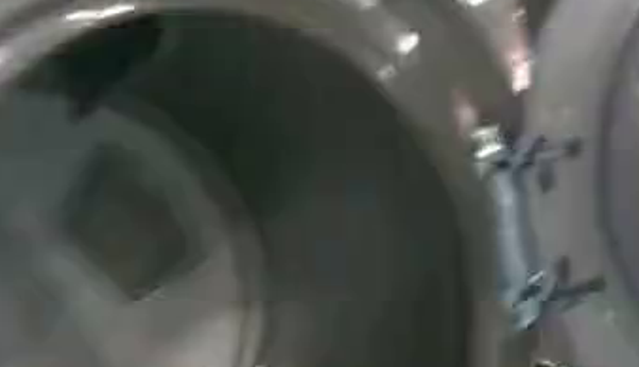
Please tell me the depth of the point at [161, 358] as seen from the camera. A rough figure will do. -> Roughly 40 in
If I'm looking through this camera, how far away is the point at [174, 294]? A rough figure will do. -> Roughly 41 in
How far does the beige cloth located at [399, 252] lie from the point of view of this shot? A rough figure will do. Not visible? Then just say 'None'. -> None
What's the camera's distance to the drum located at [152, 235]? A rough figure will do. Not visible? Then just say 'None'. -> Roughly 41 in
